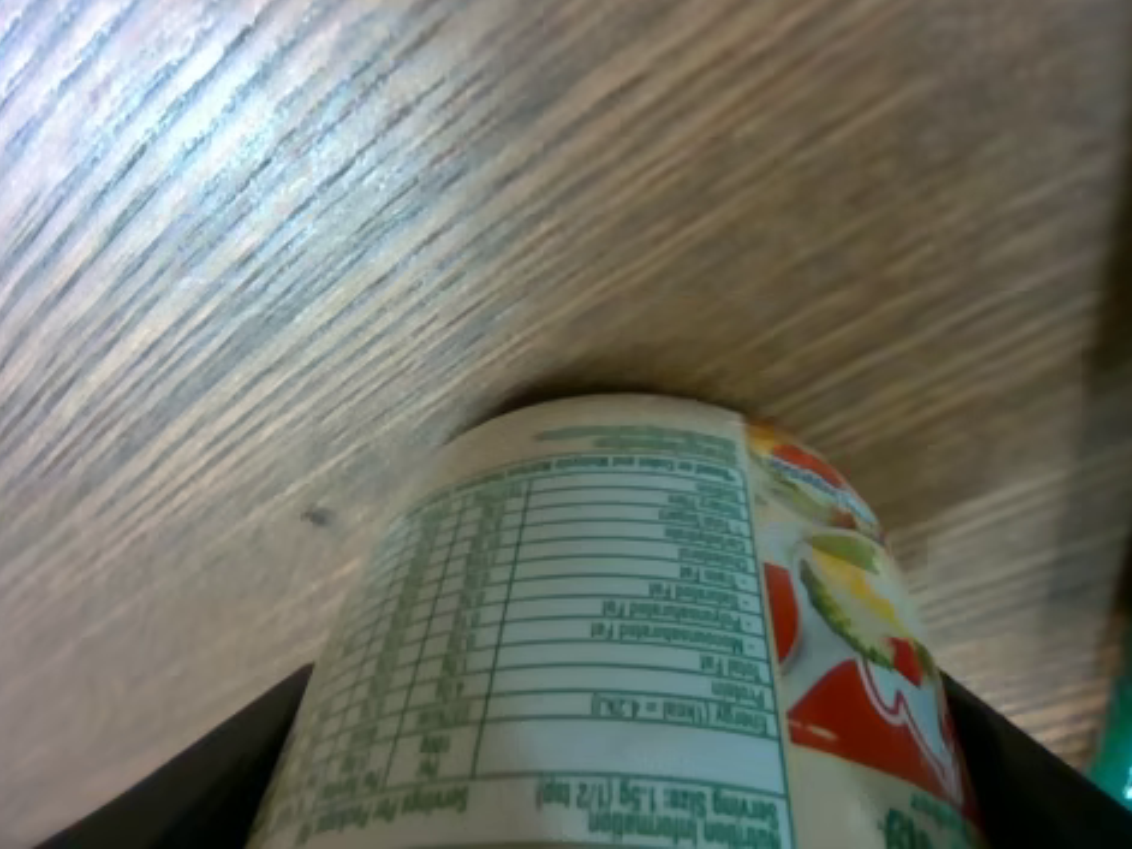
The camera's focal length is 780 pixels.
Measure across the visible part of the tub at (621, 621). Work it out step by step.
Physical size ≈ 5.8 cm
Edges: (335, 621), (916, 621)
Apparent size = 916 − 335 = 581 px
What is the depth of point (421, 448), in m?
0.10
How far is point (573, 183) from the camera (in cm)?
7.6
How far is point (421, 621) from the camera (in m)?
0.07
